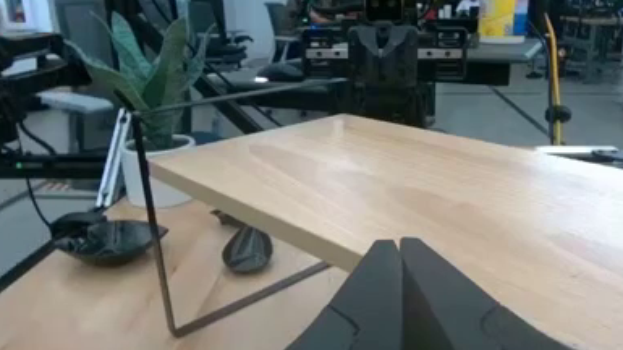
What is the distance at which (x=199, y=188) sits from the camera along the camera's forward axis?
320mm

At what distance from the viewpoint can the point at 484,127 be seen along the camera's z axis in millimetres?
3717

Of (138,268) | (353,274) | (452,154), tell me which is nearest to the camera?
(353,274)

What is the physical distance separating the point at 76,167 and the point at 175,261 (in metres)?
0.375

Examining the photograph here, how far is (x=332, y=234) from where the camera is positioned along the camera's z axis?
0.244 meters

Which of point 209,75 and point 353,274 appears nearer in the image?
point 353,274

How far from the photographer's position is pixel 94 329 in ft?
1.425

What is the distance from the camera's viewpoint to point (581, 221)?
0.245 meters

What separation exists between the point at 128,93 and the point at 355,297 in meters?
0.620

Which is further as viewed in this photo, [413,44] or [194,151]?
[413,44]

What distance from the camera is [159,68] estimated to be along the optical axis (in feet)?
2.079

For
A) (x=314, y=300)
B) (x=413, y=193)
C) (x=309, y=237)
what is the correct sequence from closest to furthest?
(x=309, y=237) → (x=413, y=193) → (x=314, y=300)

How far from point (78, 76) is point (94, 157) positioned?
21.3 cm

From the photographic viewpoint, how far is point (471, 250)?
22.1 centimetres

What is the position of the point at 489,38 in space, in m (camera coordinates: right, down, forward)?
(0.409, -0.314, 1.178)

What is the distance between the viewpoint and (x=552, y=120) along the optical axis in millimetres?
1270

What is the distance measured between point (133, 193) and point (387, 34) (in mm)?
384

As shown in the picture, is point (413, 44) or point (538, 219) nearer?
point (538, 219)

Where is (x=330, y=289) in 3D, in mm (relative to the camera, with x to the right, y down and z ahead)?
(19, 104, 481)

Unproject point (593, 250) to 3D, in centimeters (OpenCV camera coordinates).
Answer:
(12.0, 3.2, 21.6)

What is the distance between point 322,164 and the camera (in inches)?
13.58

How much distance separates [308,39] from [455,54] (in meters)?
0.171

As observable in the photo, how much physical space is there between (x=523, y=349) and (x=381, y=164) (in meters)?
0.281
